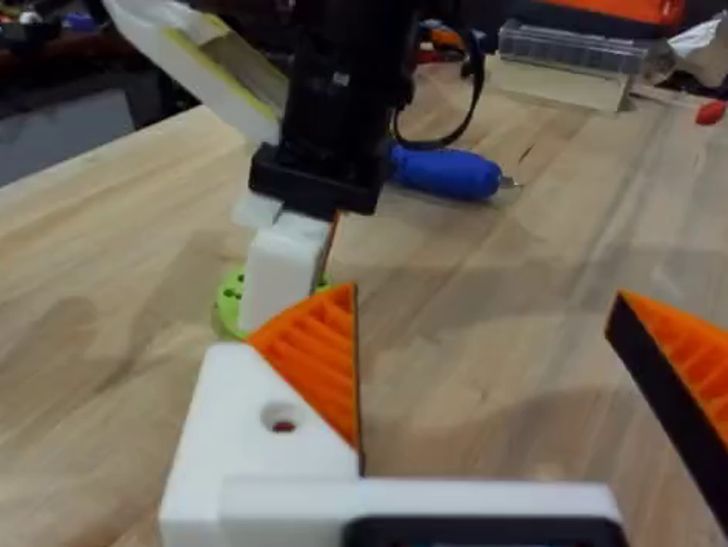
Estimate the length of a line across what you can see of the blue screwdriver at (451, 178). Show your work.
Real size ≈ 4.7 cm
Edges: (450, 197), (454, 150)
Size in pixels = √((454 − 450)² + (197 − 150)²) = 47 px
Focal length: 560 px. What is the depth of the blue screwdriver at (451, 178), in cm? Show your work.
Distance from the camera = focal length × real size / size in pixels = 560 × 4.7 / 47 = 56.0 cm
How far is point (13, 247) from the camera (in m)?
0.497
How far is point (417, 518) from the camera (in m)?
0.103
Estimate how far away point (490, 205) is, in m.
0.567
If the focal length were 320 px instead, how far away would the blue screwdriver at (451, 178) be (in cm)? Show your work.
Distance from the camera = focal length × real size / size in pixels = 320 × 4.7 / 47 = 32.0 cm
